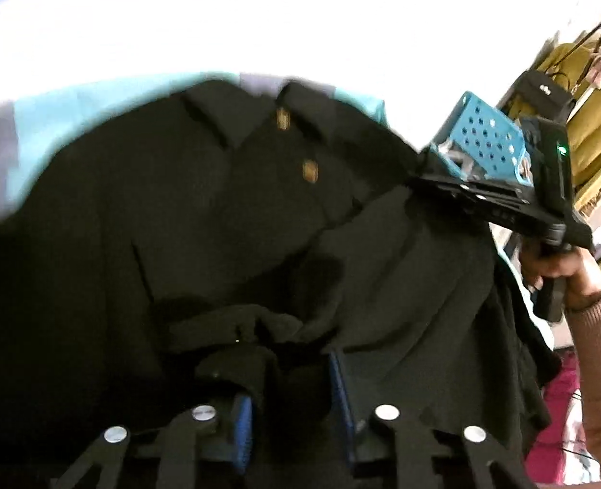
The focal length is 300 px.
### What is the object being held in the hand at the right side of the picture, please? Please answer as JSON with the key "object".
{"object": "a black hand-held gripper-like device with a small green light"}

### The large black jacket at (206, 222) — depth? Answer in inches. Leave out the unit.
7.1

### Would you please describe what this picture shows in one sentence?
A dark garment with a collar is laid out in front of the camera's gripper, while a person's hand at the right holds a black gripper-like device against it.

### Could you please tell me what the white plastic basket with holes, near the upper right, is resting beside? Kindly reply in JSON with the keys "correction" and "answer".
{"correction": "The basket with holes is blue, not white.", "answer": "It is beside the dark garment, near some mustard-yellow fabric."}

